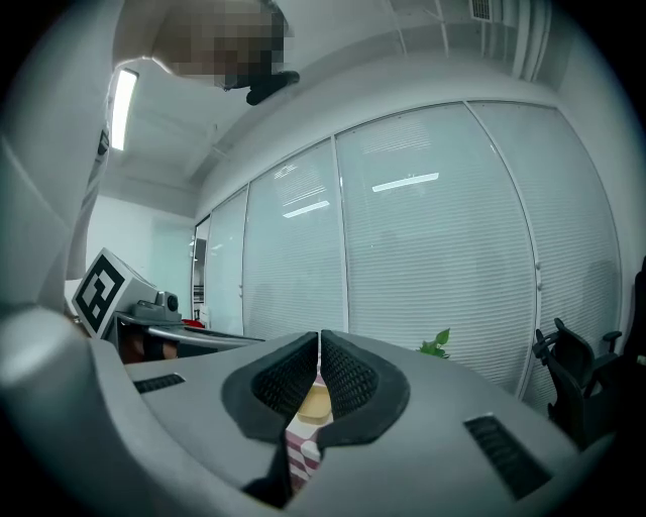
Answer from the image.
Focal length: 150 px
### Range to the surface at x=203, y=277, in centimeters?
~221.4 cm

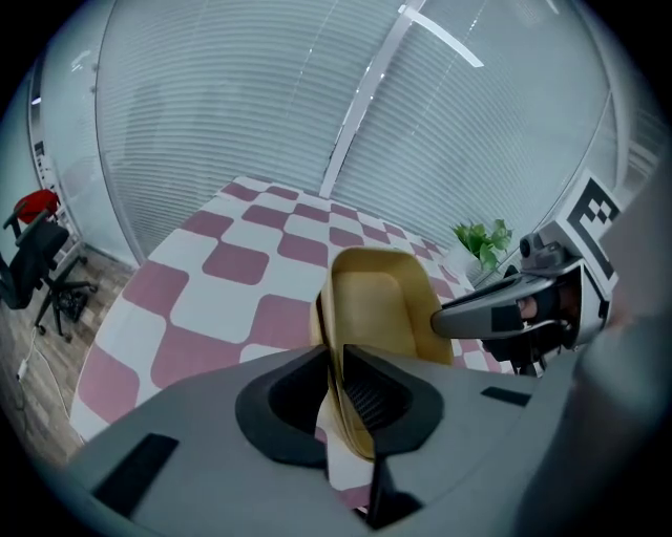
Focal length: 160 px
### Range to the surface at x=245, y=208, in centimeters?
~28.4 cm

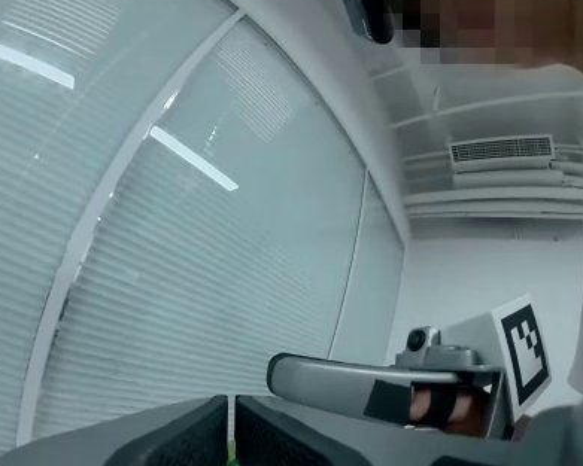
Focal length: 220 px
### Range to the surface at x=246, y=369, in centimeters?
~62.4 cm

